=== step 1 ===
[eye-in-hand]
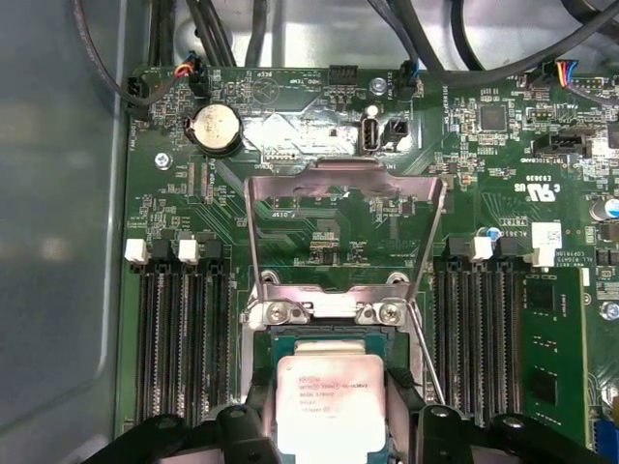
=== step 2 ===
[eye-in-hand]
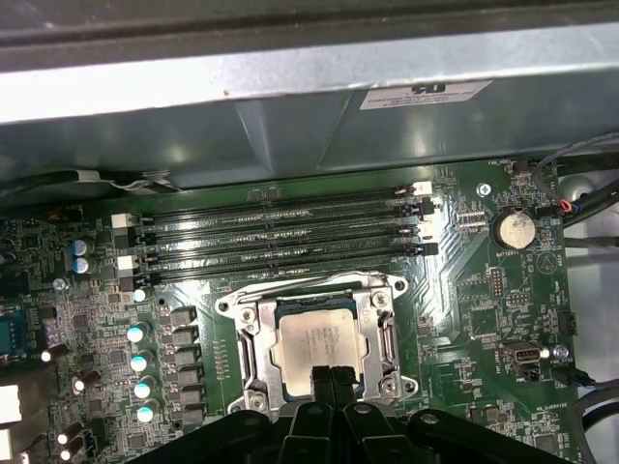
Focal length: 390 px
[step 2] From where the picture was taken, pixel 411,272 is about 20.7 cm away.
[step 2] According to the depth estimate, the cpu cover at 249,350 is 19.8 cm from the camera.
